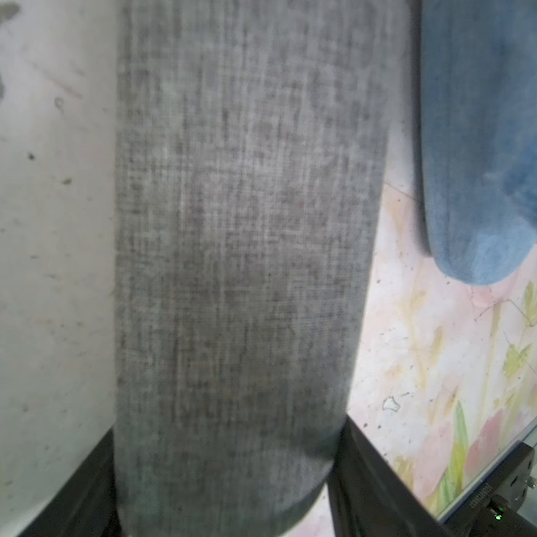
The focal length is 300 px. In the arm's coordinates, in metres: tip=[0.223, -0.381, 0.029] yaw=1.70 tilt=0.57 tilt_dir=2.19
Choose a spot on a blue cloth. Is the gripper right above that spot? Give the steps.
Blue cloth: pixel (497, 49)
Going straight down, the gripper lands at: (231, 433)
Error right in the image: about 0.089 m
Error up in the image: about 0.112 m
Image right, in the arm's axes = (cos(yaw), sin(yaw)) = (cos(1.70), sin(1.70)) = (-0.129, 0.992)
Image up, in the arm's axes = (-sin(yaw), cos(yaw)) = (-0.992, -0.129)
Move = error right * image right + error up * image up = 0.089 * (-0.129, 0.992) + 0.112 * (-0.992, -0.129) = (-0.123, 0.074) m
Target = tip + move = (0.223, -0.381) + (-0.123, 0.074) = (0.100, -0.307) m
Distance to move = sqrt((-0.123)^2 + 0.074^2) = 0.144 m
Lined up (within 0.02 m)? 0.144 >= 0.02, so no
